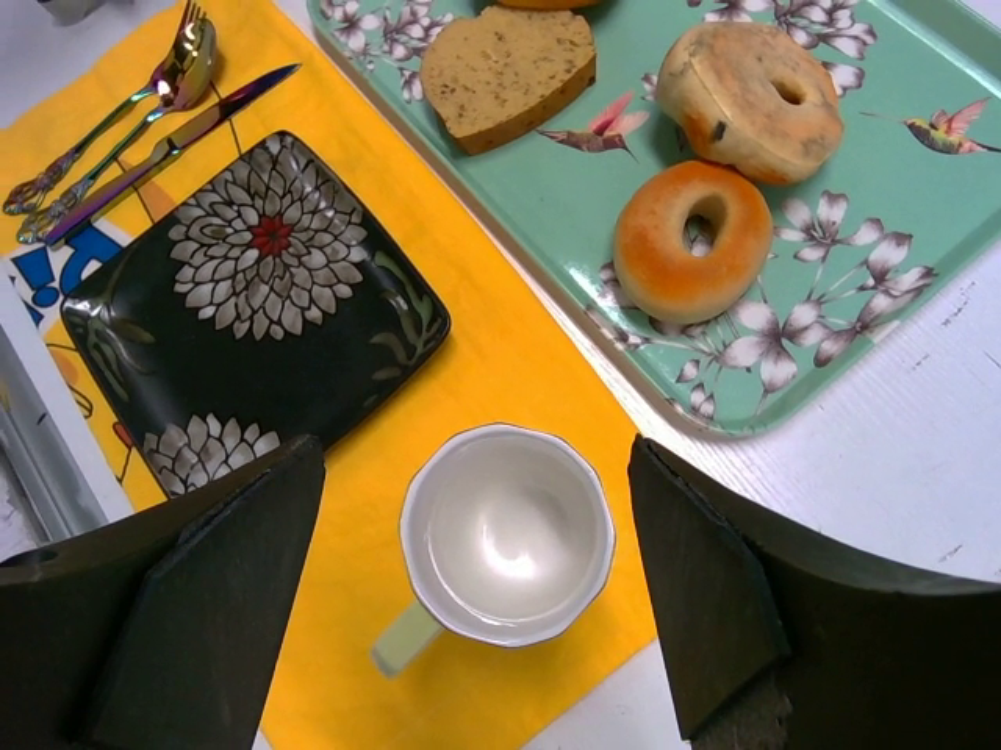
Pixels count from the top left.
Would pulling the pale bagel toward the white cup mean dragging it to the right in the image?
Answer:
No.
If you had to point to where the black flowered square plate at pixel (251,313) is, would you point left or right of centre?
Answer:
Left.
Imagine looking back at the camera from the far side of the scene. Would the pale bagel be on your right or left compared to the white cup?
Answer:
Left.
